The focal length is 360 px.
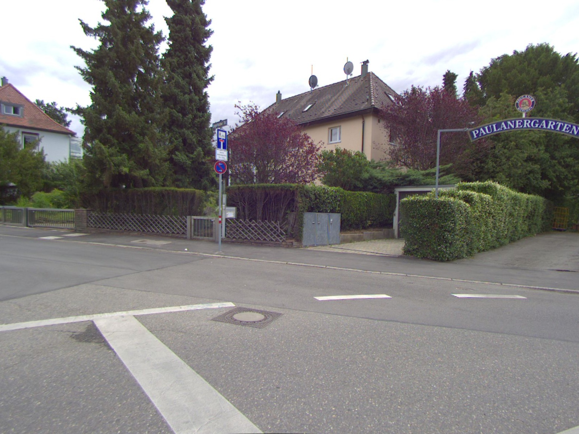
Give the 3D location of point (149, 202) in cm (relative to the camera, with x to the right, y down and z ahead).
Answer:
(-628, -61, 1570)

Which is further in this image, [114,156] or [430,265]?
[114,156]

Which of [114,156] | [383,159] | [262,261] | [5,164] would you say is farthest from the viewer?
[5,164]

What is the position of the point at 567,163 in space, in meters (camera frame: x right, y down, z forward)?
(17.17, -3.19, 22.78)

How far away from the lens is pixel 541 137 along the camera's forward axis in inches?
886

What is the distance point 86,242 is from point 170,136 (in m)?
6.40

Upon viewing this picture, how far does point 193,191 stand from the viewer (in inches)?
576

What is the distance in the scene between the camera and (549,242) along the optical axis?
54.0 ft

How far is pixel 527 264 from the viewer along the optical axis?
11.1m

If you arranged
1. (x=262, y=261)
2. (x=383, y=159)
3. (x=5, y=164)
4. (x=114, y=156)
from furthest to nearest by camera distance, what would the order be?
1. (x=5, y=164)
2. (x=383, y=159)
3. (x=114, y=156)
4. (x=262, y=261)

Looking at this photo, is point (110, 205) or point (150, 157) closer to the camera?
point (150, 157)

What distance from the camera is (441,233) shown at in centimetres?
1149

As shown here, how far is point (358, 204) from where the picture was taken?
628 inches

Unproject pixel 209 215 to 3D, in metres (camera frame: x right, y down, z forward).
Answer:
(-3.72, -0.06, 16.27)

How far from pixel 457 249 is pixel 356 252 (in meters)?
3.49

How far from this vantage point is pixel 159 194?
15519 mm

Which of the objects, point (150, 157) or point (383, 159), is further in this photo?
point (383, 159)

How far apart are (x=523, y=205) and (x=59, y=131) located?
36865mm

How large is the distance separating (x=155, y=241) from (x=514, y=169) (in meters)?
19.0

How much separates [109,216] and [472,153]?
67.9 ft

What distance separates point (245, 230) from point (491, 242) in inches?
401

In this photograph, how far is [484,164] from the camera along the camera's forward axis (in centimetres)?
2091

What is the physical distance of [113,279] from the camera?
703 centimetres
